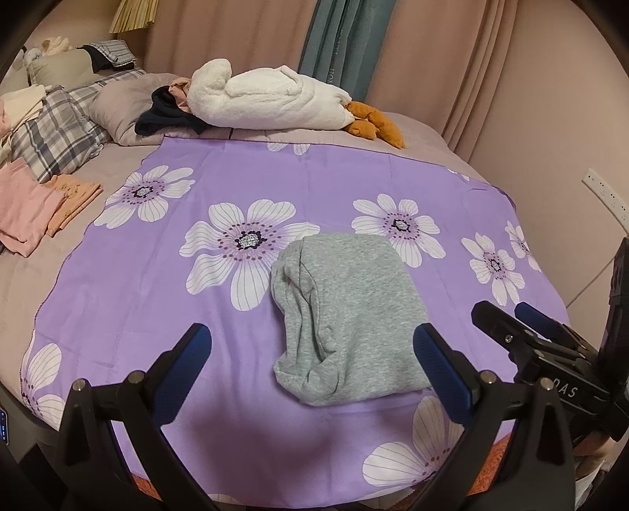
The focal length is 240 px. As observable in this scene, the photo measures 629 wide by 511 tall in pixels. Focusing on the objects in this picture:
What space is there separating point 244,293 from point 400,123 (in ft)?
3.96

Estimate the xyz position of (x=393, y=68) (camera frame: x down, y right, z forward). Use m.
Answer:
(-1.088, 0.451, 1.033)

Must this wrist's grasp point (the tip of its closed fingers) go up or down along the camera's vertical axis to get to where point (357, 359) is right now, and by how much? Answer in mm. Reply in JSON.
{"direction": "down", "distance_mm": 67}

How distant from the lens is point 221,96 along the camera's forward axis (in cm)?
51.0

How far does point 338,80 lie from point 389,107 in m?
0.34

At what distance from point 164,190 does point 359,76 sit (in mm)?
1257

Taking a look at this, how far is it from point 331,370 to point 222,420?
128mm

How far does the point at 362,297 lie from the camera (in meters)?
0.28

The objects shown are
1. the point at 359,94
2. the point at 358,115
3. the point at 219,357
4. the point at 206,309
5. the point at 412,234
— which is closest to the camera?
the point at 219,357

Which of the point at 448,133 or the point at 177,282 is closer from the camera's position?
the point at 177,282

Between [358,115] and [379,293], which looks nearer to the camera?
[379,293]

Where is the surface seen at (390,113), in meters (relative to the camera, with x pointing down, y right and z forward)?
(-0.841, 0.439, 1.185)

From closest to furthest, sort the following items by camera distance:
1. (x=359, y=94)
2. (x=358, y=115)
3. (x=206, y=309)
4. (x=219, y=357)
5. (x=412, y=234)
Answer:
(x=219, y=357)
(x=206, y=309)
(x=412, y=234)
(x=358, y=115)
(x=359, y=94)

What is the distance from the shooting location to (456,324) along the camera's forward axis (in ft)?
1.15

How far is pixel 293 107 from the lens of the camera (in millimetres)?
584

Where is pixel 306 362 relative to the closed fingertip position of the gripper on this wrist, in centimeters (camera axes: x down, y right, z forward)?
(6.9, -0.9, 9.0)

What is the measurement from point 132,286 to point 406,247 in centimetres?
49.4

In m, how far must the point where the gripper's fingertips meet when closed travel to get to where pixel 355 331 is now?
0.13

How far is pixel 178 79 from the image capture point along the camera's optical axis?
49.0 cm

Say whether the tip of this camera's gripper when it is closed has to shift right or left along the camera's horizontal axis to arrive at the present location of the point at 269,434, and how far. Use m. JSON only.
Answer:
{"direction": "left", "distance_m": 0.046}

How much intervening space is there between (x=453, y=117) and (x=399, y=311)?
1.60 meters

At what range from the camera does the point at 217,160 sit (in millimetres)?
563

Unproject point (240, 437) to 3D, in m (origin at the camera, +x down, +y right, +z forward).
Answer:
(0.182, -0.076, 0.185)

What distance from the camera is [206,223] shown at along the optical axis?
38.9 centimetres

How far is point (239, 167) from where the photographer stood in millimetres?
558

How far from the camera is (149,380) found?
0.202ft
